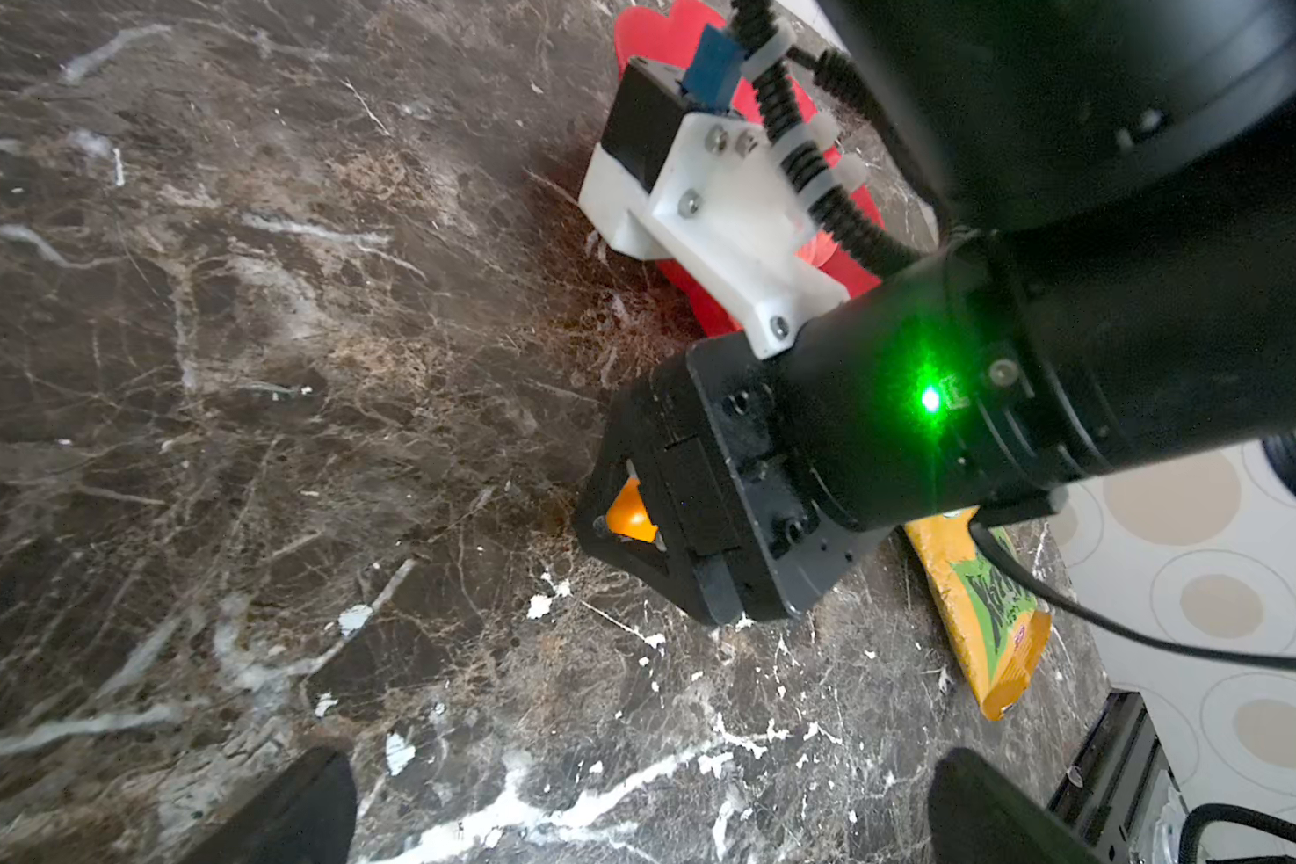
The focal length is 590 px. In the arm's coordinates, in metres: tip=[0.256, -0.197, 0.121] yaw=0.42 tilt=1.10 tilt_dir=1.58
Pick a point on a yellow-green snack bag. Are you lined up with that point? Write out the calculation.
Yellow-green snack bag: at (982, 615)
Going straight down, the gripper lands at: (402, 779)
Offset right in the picture ≈ 0.364 m
Offset up in the picture ≈ 0.091 m
Picture right, in the arm's axes = (cos(yaw), sin(yaw)) = (cos(0.42), sin(0.42)) = (0.913, 0.408)
Picture up, in the arm's axes = (-sin(yaw), cos(yaw)) = (-0.408, 0.913)
Move = offset right × picture right + offset up × picture up = 0.364 × (0.913, 0.408) + 0.091 × (-0.408, 0.913) = (0.295, 0.232) m
New position = tip + move = (0.256, -0.197) + (0.295, 0.232) = (0.551, 0.035) m
Distance to move = √(0.295² + 0.232²) = 0.375 m
Lined up (within 0.02 m)? 0.375 ≥ 0.02, so no
